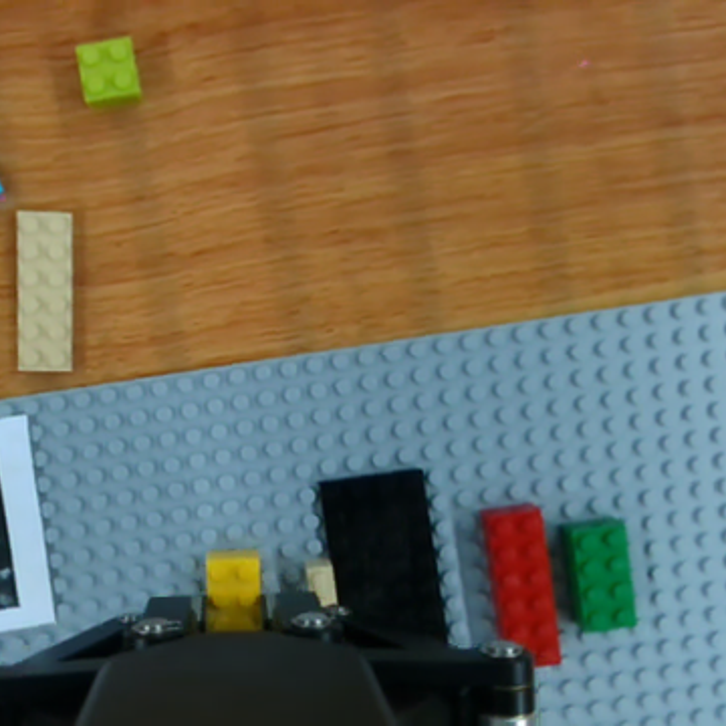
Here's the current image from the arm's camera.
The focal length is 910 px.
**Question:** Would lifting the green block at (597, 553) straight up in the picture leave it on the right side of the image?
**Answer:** yes

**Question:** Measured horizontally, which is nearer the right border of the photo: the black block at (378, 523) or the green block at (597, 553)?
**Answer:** the green block

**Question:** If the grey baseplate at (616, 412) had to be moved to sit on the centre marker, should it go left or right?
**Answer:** left

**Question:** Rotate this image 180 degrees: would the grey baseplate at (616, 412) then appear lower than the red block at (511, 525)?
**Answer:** yes

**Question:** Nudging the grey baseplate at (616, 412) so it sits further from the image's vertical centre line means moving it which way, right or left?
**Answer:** right

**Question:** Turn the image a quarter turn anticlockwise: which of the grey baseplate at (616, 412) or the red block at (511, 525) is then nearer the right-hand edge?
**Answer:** the red block

